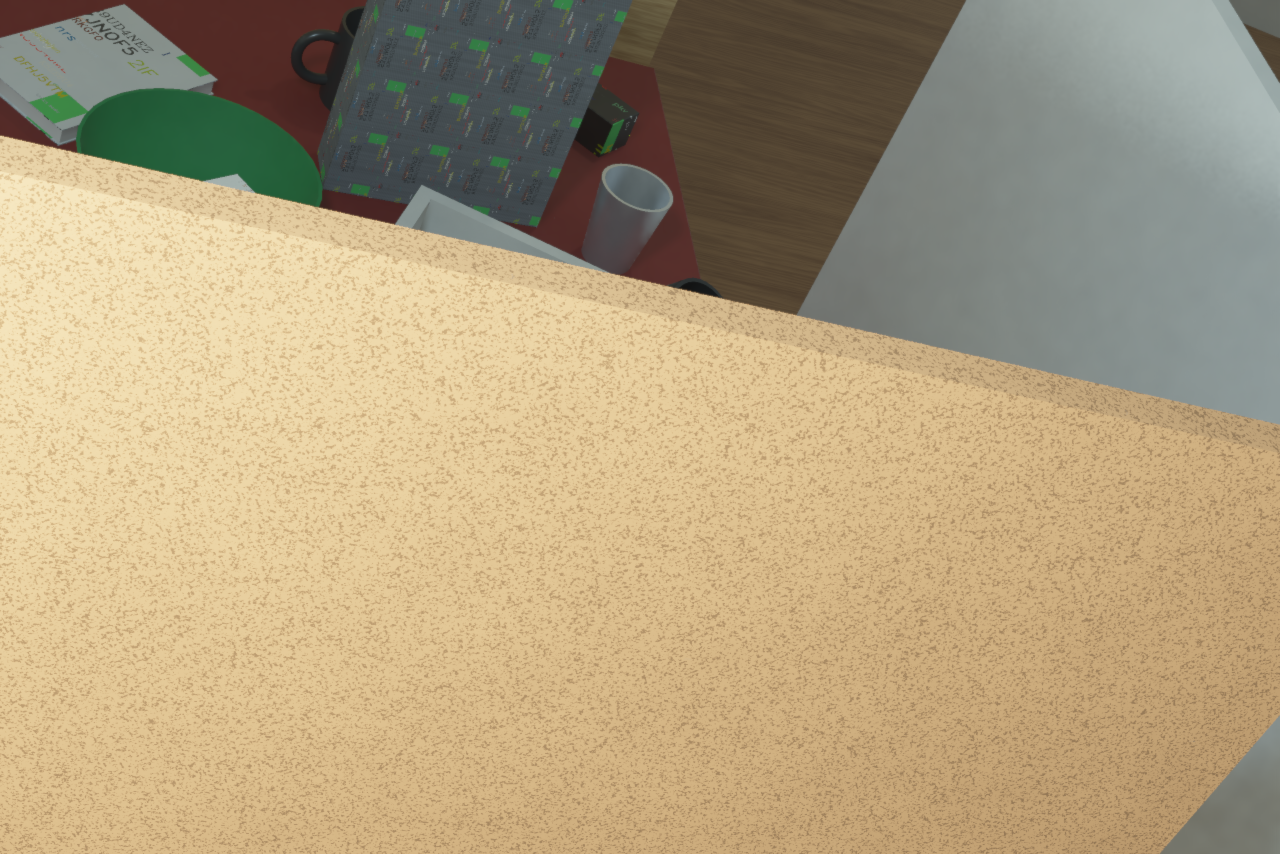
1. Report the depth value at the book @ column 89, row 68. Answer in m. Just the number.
1.71
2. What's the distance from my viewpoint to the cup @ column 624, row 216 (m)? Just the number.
1.75
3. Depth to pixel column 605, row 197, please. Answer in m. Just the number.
1.75
